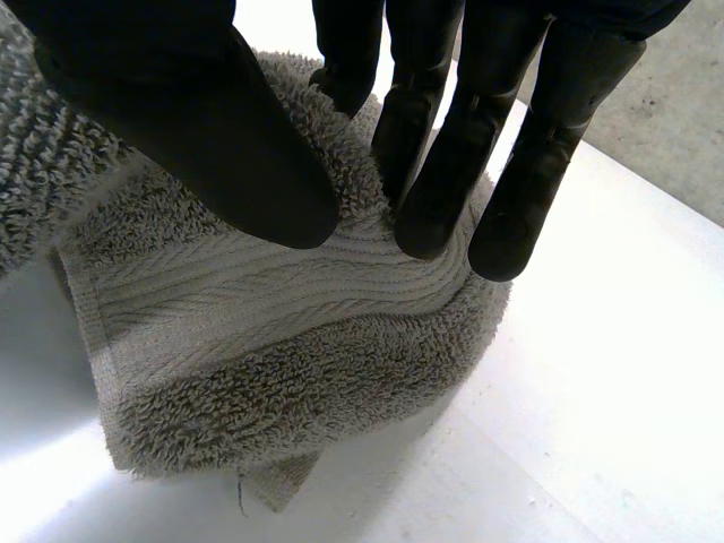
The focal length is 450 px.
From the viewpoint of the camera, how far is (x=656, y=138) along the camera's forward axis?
1.837ft

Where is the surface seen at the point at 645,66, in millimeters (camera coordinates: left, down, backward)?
(-352, -247, -541)

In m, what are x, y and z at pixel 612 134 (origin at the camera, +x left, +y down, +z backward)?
(-0.338, -0.178, -0.587)

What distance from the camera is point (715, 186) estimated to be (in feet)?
1.775

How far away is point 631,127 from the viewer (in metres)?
0.572

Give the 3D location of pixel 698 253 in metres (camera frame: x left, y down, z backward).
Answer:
(-0.361, -0.015, -0.468)

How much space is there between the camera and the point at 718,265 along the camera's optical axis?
1.520ft

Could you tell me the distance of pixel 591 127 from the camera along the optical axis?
0.598 meters

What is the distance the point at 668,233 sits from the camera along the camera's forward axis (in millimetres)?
479

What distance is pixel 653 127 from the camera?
558 mm

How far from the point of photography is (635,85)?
554mm

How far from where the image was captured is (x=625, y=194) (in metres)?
0.515
